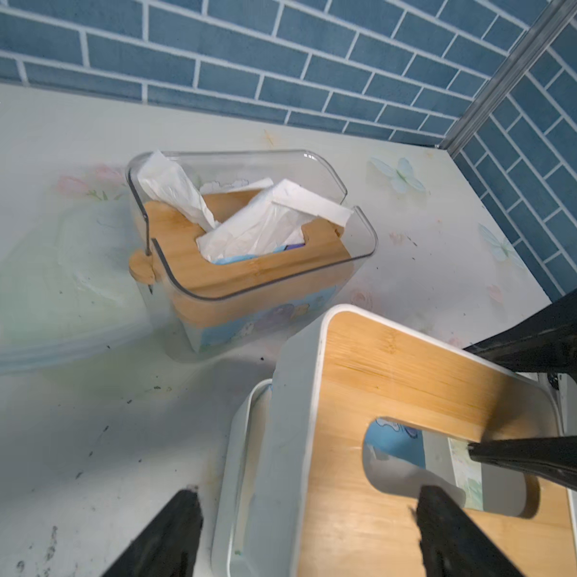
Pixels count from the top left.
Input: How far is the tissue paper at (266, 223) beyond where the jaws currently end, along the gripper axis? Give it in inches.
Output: 7.3 in
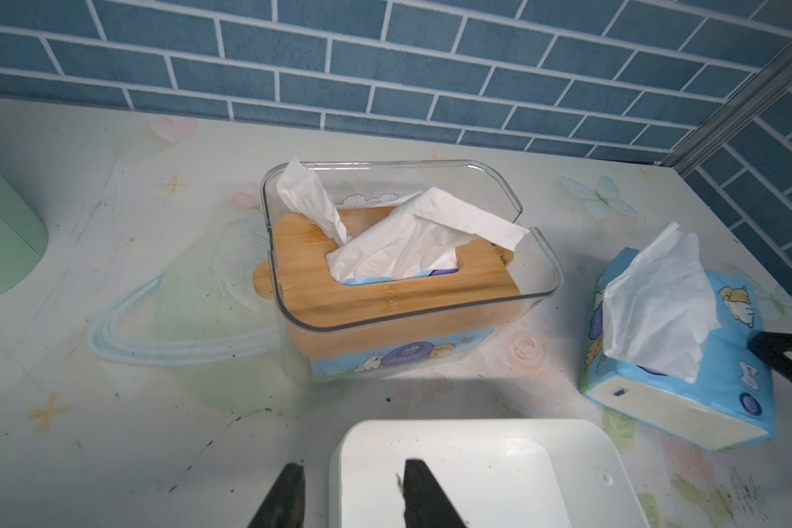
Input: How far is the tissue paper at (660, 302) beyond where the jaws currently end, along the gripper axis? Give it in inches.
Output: 5.9 in
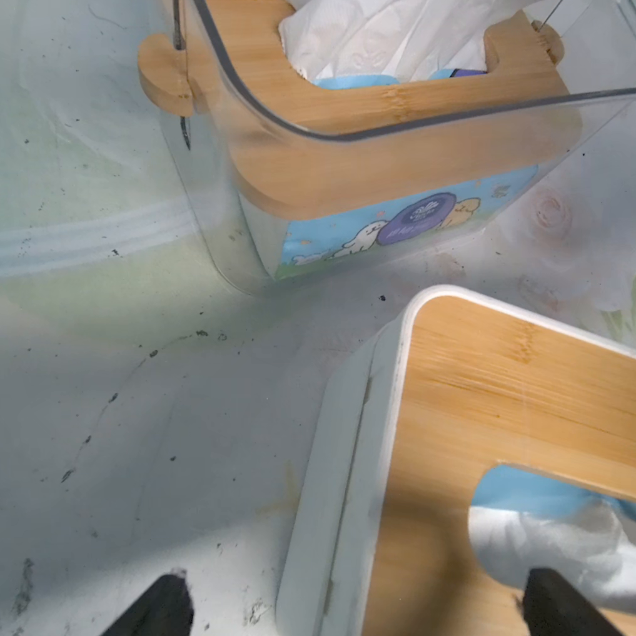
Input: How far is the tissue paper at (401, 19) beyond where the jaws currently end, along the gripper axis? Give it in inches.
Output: 4.4 in
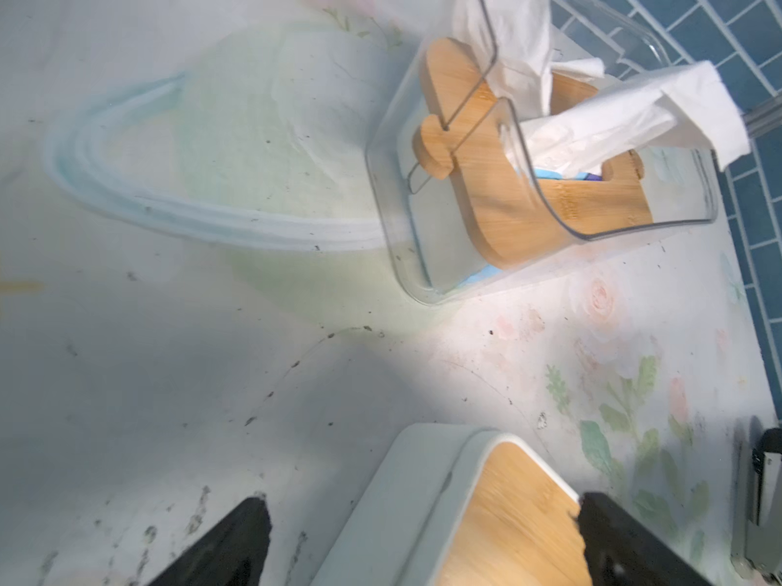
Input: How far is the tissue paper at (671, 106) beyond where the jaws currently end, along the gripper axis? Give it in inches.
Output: 4.0 in
